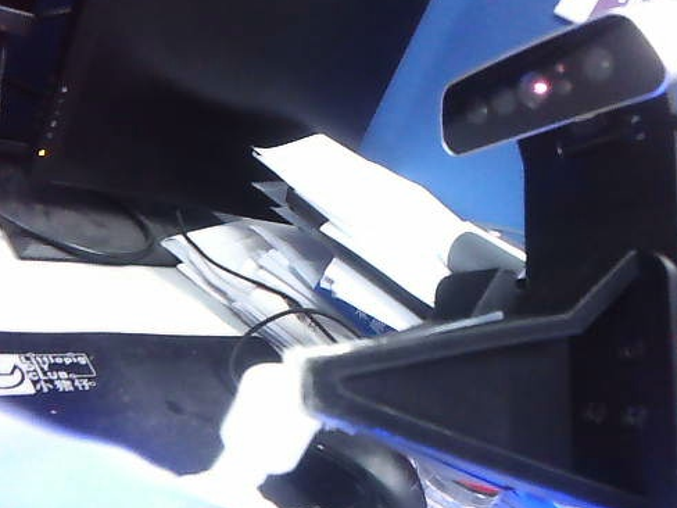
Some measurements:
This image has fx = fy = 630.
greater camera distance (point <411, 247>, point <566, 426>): point <411, 247>
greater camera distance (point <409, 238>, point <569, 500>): point <409, 238>
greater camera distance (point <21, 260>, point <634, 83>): point <21, 260>
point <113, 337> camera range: 16 inches
